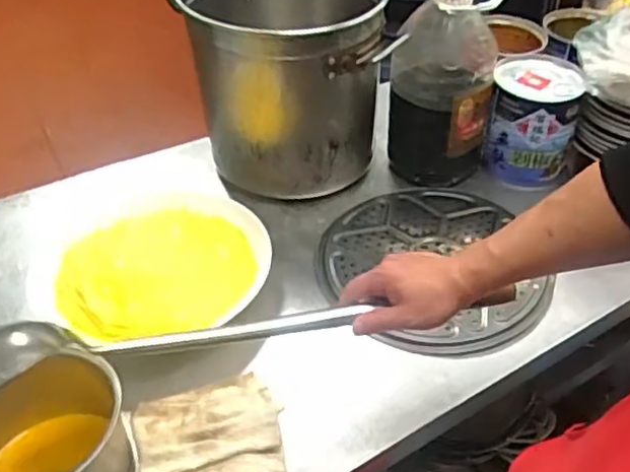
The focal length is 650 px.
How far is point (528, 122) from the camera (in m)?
1.036
